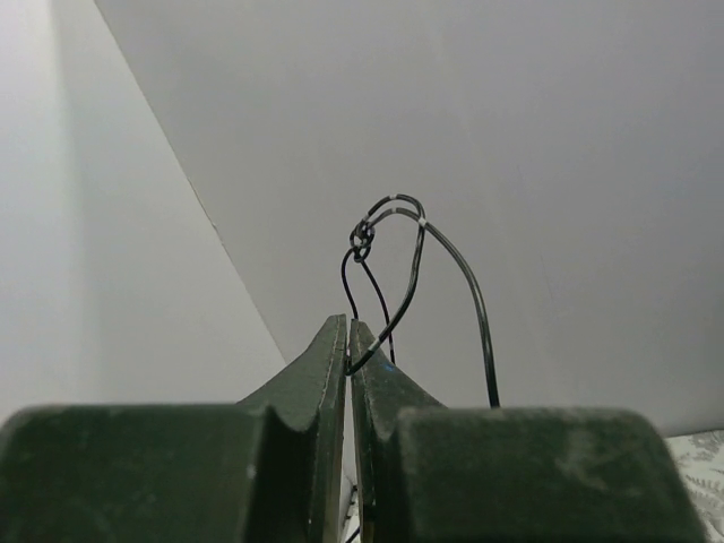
Give me the direct distance from the surface at 50,175 to the surface at 294,126. (Unit: inches)
11.3

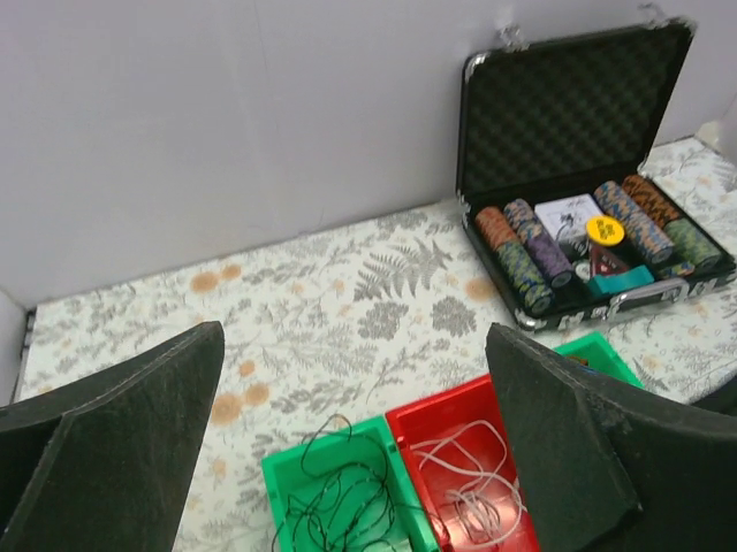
Give me the direct distance from the surface at 339,152 to the surface at 221,54. (Unit: inches)
7.5

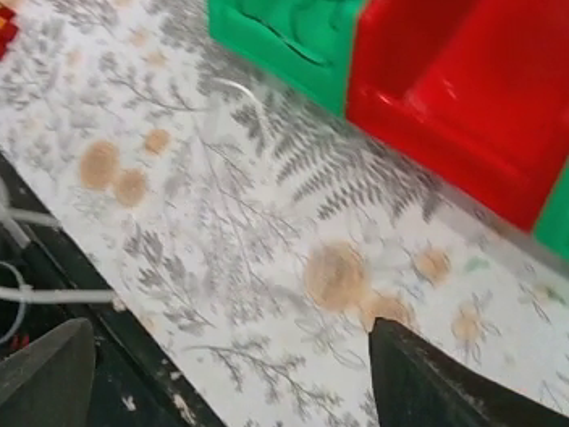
Give me the direct distance from the surface at 144,70 to the surface at 401,104. (Unit: inches)
9.0

